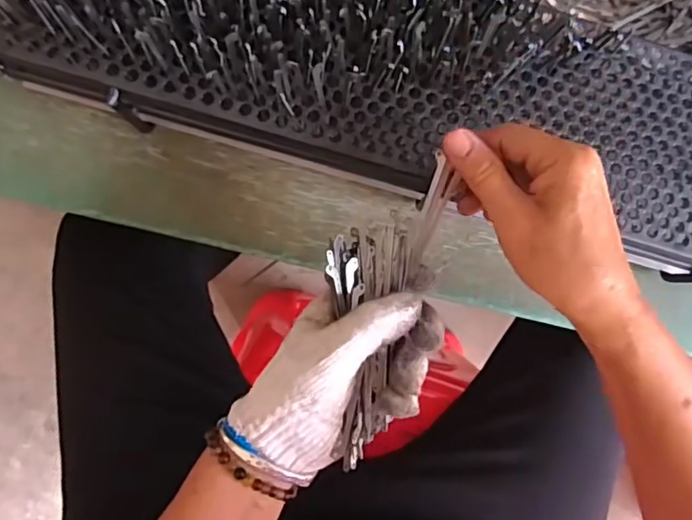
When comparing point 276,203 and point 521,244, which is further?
point 276,203

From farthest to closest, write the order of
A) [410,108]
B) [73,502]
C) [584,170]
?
[73,502] > [410,108] > [584,170]

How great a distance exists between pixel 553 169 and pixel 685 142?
0.18 metres

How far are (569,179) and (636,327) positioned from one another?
3.16 inches

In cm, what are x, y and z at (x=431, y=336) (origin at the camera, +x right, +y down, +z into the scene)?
(4.9, 4.2, 32.1)

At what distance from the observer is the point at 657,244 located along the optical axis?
37.4cm

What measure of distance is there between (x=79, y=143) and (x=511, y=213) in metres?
0.33

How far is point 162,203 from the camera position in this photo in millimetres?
439

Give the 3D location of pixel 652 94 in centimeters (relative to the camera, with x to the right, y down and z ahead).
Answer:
(21.6, -11.6, 37.8)

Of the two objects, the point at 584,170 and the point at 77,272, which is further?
the point at 77,272

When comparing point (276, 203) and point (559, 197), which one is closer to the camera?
point (559, 197)

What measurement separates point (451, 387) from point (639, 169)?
304mm

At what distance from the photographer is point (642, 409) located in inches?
10.99

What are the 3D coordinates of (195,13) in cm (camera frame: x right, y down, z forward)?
(-8.5, -14.2, 33.2)

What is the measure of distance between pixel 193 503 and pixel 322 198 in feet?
0.75

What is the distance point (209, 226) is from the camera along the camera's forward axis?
0.44 metres

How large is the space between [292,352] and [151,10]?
8.24 inches

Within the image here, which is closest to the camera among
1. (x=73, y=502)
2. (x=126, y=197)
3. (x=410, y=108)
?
(x=410, y=108)

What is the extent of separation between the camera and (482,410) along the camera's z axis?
516mm

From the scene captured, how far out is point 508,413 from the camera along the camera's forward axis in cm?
50.2

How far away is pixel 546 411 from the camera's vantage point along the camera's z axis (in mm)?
487

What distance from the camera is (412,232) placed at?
1.097ft

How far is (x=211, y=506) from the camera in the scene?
321mm
